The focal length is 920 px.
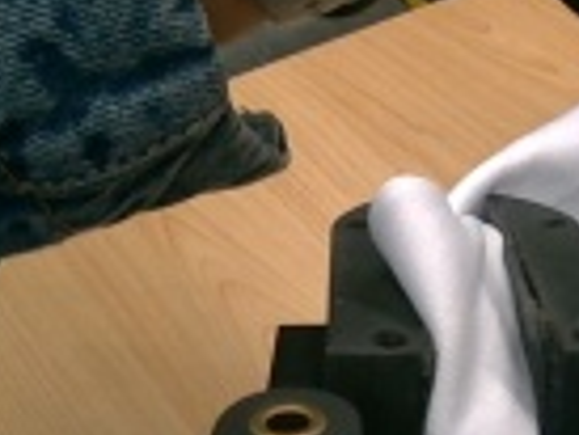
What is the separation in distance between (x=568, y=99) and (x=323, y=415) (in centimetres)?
41.0

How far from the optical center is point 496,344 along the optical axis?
8.7cm

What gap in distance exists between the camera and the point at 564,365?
0.077 metres

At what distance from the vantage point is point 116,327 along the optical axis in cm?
34.2

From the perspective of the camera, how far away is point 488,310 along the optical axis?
0.091 metres

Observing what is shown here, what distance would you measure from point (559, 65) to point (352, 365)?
0.428 metres

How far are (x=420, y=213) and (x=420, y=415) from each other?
0.024m

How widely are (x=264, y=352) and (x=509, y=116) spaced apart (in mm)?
186

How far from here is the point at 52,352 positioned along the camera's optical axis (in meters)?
0.333

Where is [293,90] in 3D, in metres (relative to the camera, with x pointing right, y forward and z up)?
(0.004, 0.454, 0.062)

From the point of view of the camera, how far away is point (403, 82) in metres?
0.459

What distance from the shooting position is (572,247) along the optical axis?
0.097m

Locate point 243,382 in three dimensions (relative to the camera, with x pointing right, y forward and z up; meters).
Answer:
(-0.015, 0.325, -0.058)

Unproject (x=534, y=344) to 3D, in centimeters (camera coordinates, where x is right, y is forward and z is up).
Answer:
(2.4, 8.6, -1.2)

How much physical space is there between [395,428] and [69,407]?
25.3cm

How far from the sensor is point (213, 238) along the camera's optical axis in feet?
1.241

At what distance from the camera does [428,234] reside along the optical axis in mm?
94
